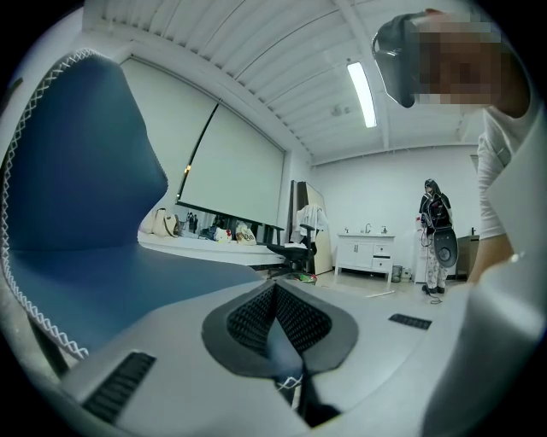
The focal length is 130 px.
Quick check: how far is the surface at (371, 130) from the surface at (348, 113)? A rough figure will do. Around 0.7 m.
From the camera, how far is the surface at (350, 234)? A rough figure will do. Around 2.2 m.
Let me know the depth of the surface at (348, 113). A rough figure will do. Around 1.8 m.
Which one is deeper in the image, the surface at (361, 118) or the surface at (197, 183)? The surface at (361, 118).
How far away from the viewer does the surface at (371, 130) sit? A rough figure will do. Around 2.0 m.
